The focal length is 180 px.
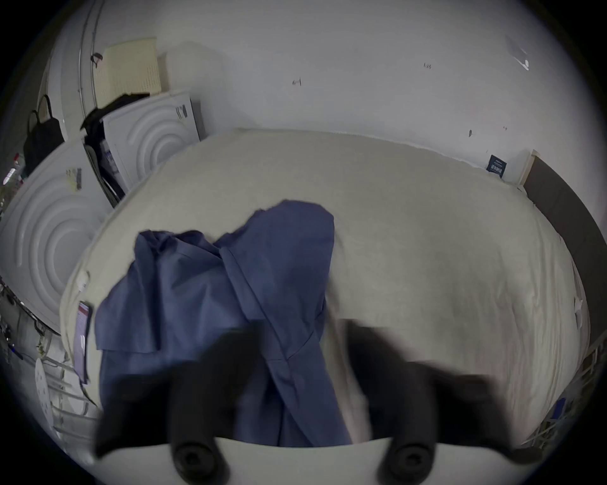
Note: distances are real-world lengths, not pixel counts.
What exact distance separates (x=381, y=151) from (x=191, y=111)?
1034 millimetres

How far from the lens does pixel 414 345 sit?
15.6 centimetres

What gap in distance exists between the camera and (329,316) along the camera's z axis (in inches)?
7.19

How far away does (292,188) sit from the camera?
0.357 m

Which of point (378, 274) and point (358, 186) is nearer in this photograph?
point (378, 274)

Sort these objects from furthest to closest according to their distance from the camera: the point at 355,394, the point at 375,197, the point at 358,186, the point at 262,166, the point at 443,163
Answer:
the point at 443,163 → the point at 262,166 → the point at 358,186 → the point at 375,197 → the point at 355,394

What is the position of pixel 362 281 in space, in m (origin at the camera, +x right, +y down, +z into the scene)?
(0.074, 0.049, 0.214)

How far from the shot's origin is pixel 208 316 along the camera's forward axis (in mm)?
133

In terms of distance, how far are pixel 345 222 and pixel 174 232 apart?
0.307 meters

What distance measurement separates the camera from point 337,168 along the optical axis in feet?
1.396

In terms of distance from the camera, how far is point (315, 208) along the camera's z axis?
0.904 ft

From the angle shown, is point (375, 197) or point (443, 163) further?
point (443, 163)

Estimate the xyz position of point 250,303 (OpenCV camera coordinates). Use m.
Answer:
(-0.046, 0.052, 0.143)

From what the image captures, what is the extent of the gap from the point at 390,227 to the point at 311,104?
0.841 meters

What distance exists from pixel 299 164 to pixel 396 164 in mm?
302

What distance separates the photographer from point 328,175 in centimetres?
39.7

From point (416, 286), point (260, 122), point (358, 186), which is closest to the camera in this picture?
point (416, 286)

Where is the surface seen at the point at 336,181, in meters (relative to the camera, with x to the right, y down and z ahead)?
(0.071, -0.136, 0.377)

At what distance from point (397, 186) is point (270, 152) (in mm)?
388

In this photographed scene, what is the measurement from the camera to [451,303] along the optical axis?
18.3 cm

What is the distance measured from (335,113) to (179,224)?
88.2 centimetres

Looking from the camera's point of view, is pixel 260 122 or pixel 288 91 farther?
pixel 260 122

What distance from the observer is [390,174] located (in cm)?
41.8
